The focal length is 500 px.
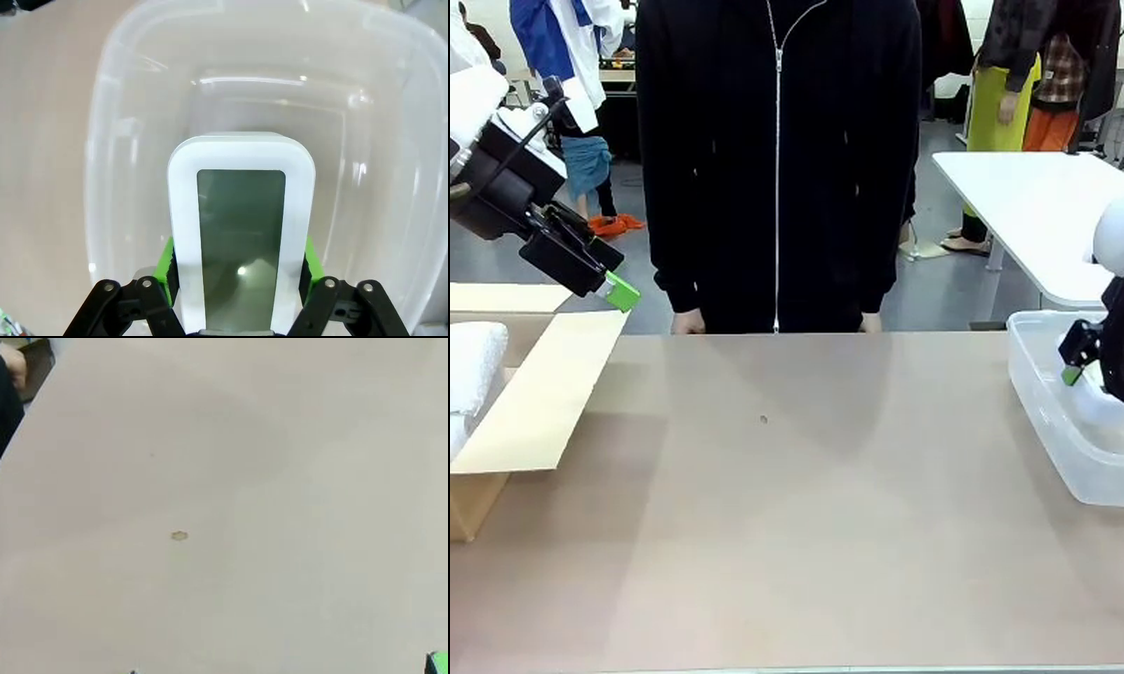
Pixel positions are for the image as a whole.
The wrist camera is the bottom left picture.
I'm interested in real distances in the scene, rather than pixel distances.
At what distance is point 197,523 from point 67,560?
0.140m

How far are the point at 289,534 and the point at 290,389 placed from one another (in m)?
0.170

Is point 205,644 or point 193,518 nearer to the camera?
point 205,644

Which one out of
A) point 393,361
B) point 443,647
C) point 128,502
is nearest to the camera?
point 443,647

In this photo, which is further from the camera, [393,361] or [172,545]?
[393,361]

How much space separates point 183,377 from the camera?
56.9cm

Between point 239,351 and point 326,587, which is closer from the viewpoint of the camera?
point 326,587

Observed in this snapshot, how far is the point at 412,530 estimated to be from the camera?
470 mm

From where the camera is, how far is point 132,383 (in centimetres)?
57.4

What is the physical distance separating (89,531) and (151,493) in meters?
0.075

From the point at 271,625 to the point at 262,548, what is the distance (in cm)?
7.6

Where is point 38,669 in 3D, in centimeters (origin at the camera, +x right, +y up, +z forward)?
(-18.5, -15.8, 45.4)

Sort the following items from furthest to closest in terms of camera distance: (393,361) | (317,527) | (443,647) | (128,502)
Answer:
(393,361)
(128,502)
(317,527)
(443,647)

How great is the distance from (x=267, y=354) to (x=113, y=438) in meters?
0.202

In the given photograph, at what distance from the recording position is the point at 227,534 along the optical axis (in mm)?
488

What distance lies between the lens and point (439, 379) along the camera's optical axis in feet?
1.763

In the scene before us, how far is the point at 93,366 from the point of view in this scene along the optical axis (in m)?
0.592

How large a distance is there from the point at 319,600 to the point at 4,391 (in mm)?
500

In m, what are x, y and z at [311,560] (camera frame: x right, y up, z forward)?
(0.083, -0.052, 0.469)

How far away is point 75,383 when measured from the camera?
1.919 ft

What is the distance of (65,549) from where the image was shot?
500 millimetres

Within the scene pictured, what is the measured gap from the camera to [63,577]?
19.24 inches

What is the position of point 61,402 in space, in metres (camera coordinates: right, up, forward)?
(-0.195, 0.125, 0.575)
